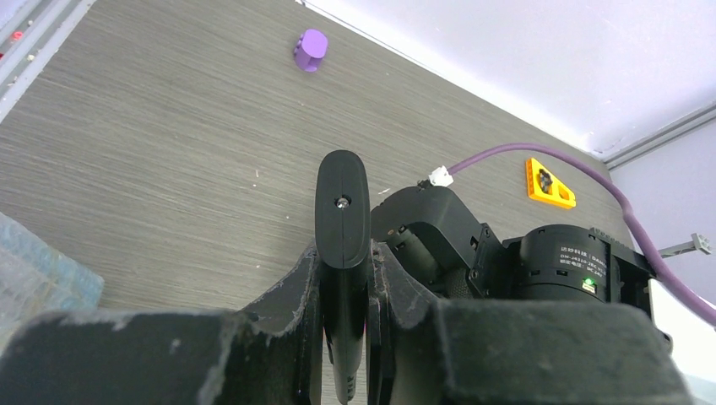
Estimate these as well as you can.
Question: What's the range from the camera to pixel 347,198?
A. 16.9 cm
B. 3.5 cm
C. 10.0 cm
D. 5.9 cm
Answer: C

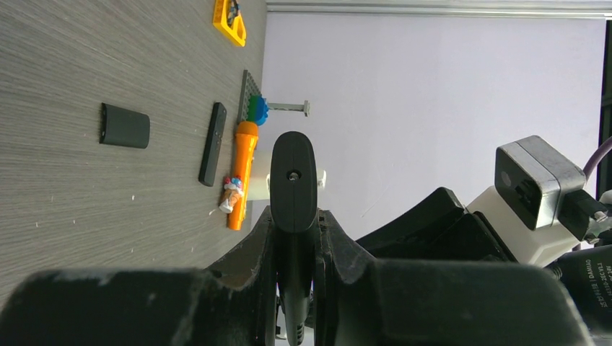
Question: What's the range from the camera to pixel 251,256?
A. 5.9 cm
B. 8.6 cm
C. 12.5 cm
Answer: B

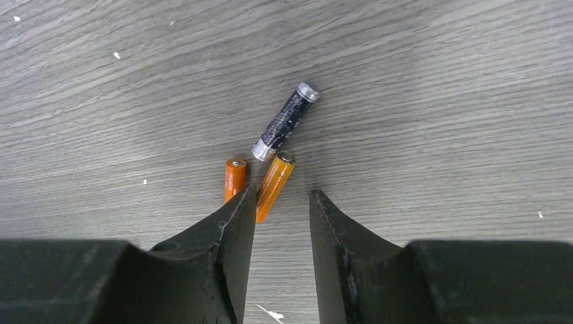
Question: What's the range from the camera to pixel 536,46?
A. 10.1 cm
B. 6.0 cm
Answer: A

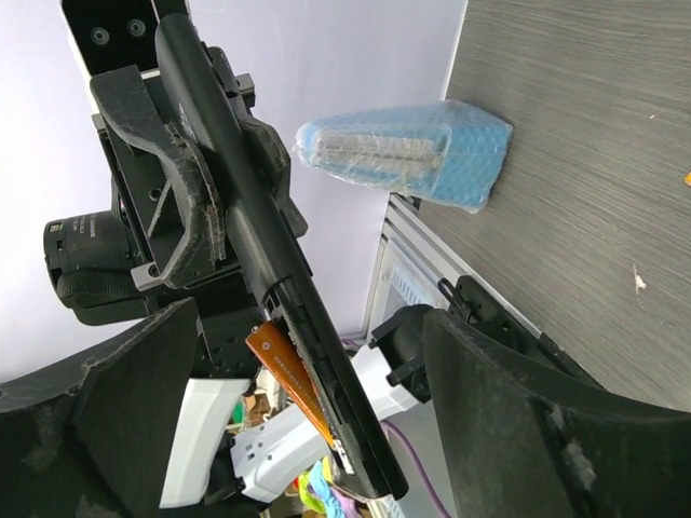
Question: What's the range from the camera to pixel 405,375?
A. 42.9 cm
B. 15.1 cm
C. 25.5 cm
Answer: A

